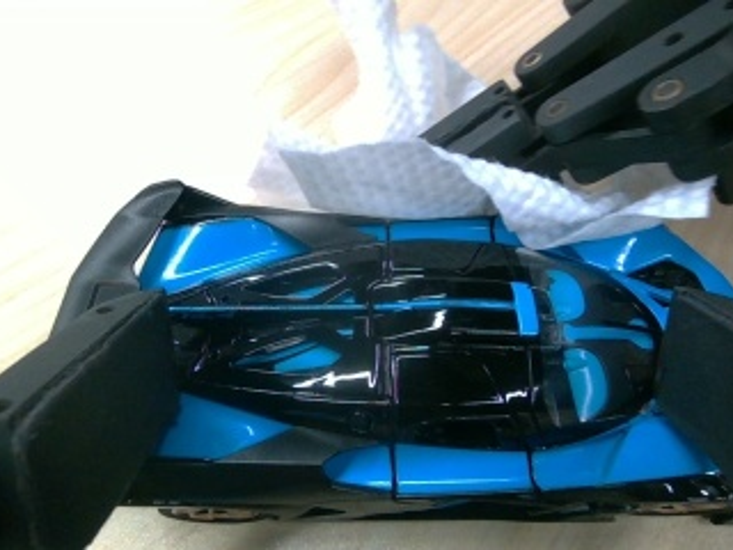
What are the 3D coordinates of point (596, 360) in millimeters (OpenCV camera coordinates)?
(40, 15, 87)

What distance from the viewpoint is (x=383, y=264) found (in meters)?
0.095

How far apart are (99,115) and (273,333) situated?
5.46 inches

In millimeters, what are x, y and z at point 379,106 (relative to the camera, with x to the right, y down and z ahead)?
(4, -48, 142)

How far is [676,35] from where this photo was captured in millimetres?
99

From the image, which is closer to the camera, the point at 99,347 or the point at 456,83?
the point at 99,347

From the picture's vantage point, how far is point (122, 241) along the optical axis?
0.098 meters

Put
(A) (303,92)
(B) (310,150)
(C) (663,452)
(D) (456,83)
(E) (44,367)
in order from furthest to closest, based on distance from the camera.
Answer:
(A) (303,92) → (D) (456,83) → (B) (310,150) → (C) (663,452) → (E) (44,367)

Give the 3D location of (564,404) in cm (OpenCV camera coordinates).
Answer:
(3.3, 2.2, 8.4)

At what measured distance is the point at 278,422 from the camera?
84 mm

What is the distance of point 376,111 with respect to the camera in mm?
142

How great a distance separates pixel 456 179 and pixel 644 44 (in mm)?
47

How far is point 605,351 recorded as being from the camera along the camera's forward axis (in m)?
0.088

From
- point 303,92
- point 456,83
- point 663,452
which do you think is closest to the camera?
point 663,452

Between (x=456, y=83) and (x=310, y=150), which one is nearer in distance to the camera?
(x=310, y=150)

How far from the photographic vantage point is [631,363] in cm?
8.8

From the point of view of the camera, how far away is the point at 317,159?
0.105m

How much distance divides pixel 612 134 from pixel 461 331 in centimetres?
5.5

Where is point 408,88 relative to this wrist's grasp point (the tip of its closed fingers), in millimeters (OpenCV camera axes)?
(2, -61, 28)

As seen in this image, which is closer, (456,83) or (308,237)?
(308,237)

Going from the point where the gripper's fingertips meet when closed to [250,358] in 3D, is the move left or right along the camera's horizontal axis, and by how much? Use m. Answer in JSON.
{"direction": "left", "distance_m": 0.030}

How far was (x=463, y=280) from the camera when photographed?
9.2 centimetres

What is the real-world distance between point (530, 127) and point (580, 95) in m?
0.013

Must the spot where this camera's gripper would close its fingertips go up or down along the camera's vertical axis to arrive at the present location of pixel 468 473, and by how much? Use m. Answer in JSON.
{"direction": "down", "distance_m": 0.025}

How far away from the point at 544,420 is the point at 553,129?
0.062m

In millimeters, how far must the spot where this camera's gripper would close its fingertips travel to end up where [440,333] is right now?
27
